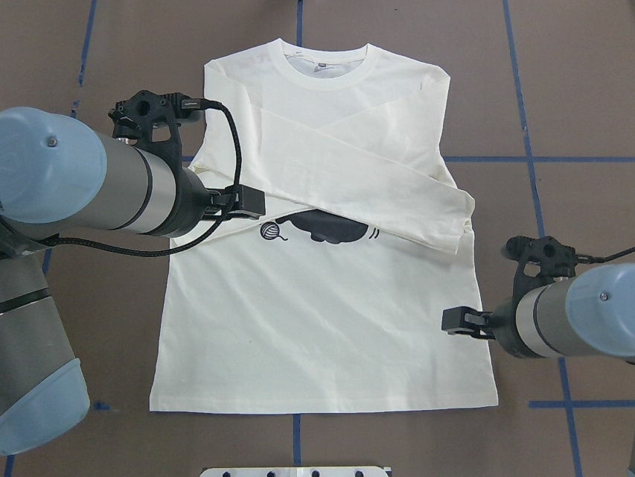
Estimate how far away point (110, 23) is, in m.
0.987
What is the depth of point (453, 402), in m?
0.758
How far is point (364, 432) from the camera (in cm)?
74.3
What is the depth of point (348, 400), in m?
0.756
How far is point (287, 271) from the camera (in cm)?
82.3
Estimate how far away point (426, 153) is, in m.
0.891
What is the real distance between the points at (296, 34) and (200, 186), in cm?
57.6
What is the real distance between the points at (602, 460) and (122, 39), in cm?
105.3
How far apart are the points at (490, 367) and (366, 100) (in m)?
0.492
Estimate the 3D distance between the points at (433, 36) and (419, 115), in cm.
17.8
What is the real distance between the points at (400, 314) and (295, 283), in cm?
16.9
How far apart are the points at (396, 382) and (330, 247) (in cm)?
22.8
